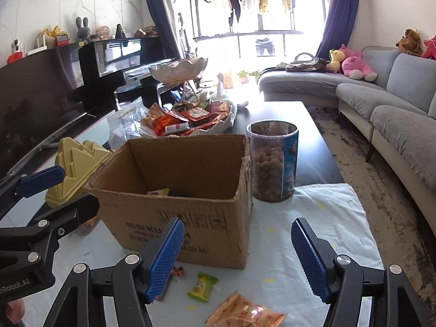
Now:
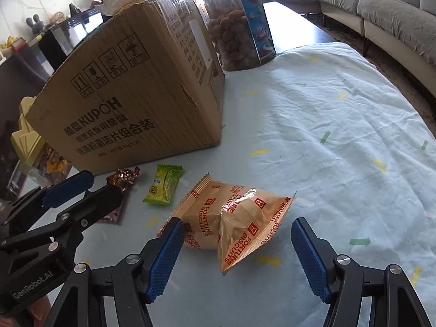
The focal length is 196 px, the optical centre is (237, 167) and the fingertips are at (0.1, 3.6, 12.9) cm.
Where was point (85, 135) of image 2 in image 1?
[145, 234]
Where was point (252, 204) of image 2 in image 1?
[265, 317]
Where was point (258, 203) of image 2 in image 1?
[268, 317]
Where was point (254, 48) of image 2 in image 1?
[280, 188]
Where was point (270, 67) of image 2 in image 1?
[288, 207]
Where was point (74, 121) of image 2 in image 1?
[141, 224]
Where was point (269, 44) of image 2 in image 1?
[292, 185]
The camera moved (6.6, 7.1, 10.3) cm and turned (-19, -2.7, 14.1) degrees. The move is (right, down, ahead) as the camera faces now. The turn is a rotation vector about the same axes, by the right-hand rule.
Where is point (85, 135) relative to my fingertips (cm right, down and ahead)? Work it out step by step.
In image 1: (145, 234)
Lens distortion: too large to triangulate
Estimated depth ≈ 16.5 cm
Right of the camera ≈ -16.6 cm
Down from the camera ≈ -3.5 cm
Offset = (right, down, depth) - fingertips = (-16.6, -3.5, 16.5) - (0.1, 3.6, 12.9) = (-16.7, -7.1, 3.6) cm
If I closed now, would that point be between the fingertips? no
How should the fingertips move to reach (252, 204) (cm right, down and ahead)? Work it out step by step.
In image 1: (265, 317)
Lens distortion: too large to triangulate
Estimated depth ≈ 11.0 cm
Right of the camera = (x - centre x) * depth / focal length = (252 - 237) * 11.0 / 196 = 0.8 cm
Down from the camera = (y - centre y) * depth / focal length = (204 - 167) * 11.0 / 196 = 2.1 cm
Offset = (right, down, depth) - fingertips = (0.8, 2.1, 11.0) - (0.1, 3.6, 12.9) = (0.7, -1.5, -1.9) cm
If I closed now, would that point be between the fingertips? no
